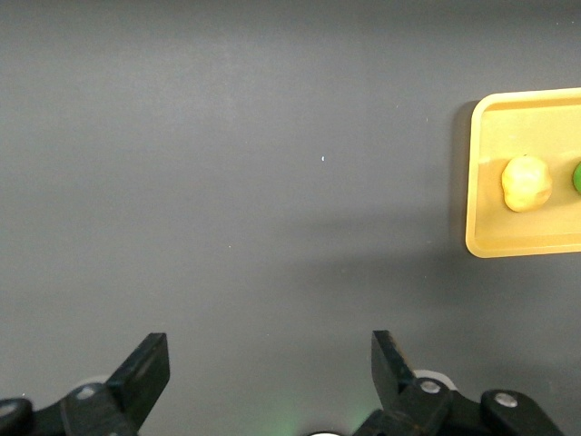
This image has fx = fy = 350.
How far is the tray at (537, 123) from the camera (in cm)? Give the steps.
Physical size ~ 26.8 cm
Edges: (523, 92), (523, 254)
Size in pixels = 254 - 92 = 162 px
Distance from the camera = focal length * physical size / size in pixels = 350 * 26.8 / 162 = 57.9 cm
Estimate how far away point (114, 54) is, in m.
0.540
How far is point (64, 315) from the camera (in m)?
0.648
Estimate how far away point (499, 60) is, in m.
0.544
